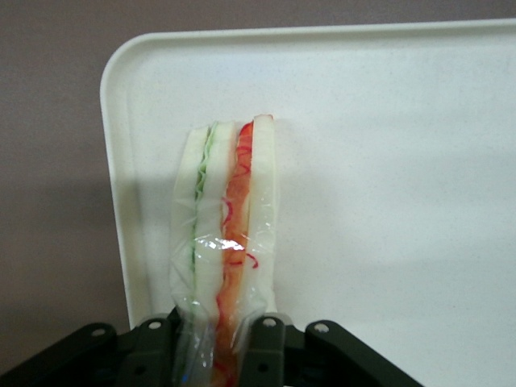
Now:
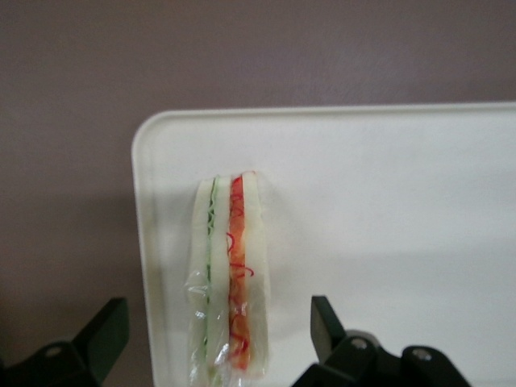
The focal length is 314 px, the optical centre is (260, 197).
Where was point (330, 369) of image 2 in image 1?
on the gripper
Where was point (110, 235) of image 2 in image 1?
[77, 213]
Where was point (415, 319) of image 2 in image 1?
[484, 320]
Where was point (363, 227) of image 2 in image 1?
[420, 199]
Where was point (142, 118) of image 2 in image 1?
[113, 48]
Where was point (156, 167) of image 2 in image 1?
[135, 118]
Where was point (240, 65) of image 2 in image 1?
out of view
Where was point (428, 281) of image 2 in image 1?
[505, 271]
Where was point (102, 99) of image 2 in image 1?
[55, 20]
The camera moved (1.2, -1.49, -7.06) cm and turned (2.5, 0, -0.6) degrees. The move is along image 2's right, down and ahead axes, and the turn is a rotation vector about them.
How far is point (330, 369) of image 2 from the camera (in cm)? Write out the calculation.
In image 1: it moves with the camera, so can't triangulate
Estimated depth ≈ 8.7 cm
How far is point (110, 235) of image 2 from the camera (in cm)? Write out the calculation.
In image 1: (77, 213)
Lens distortion: small
Corrected for the turn = (77, 213) rotated by (-2.5, 0, 0.6) degrees = (76, 225)
Shift in x = 76 - 110 = -34 px
Pixels from centre = 76 - 260 = -184 px
Depth = (focal length * move right - pixels from centre * move ahead) / shift = (314 * 1.2 - (-184) * (-7.06)) / (-34) = (376.8 - 1299.04) / (-34) = -922.24 / (-34) = 27.1 cm
